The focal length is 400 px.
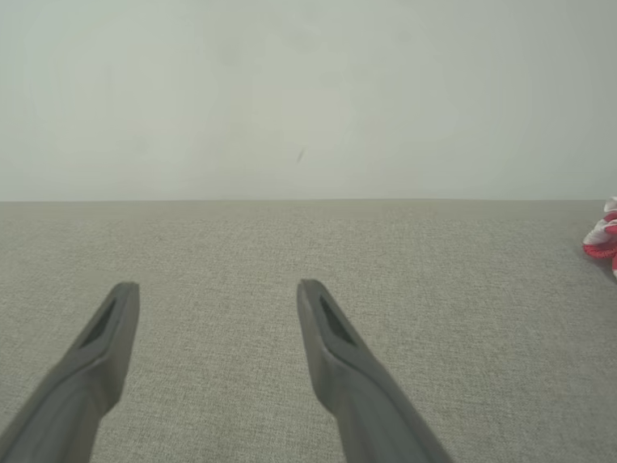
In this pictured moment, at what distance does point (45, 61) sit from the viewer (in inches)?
22.15

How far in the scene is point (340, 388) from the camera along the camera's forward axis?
0.08 metres

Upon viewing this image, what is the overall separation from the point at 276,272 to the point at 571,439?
19.6 centimetres

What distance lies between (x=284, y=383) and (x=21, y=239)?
345mm

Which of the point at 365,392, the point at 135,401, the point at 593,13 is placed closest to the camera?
the point at 365,392

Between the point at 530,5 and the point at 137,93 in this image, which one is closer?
the point at 530,5

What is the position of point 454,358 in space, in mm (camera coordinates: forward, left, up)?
(230, -81, -71)

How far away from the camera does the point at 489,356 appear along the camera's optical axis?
232 mm

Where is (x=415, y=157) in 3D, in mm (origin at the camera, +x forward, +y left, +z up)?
(569, -137, 95)

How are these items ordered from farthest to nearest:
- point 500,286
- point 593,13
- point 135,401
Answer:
point 593,13 → point 500,286 → point 135,401

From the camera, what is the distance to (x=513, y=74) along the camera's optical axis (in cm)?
51.5

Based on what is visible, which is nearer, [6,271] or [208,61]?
[6,271]

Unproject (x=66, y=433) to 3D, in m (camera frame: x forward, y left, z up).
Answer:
(0.060, 0.043, -0.036)

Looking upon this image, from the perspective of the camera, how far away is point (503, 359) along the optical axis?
230mm

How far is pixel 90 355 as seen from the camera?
0.248 feet

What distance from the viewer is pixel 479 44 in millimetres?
505

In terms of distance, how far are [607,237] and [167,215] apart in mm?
373

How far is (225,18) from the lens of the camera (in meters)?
0.52

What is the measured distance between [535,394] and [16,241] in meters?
0.46

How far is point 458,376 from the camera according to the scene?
0.718 feet

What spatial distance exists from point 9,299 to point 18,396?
0.374 feet

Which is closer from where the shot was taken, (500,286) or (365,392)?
(365,392)

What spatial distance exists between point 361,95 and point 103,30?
363 millimetres
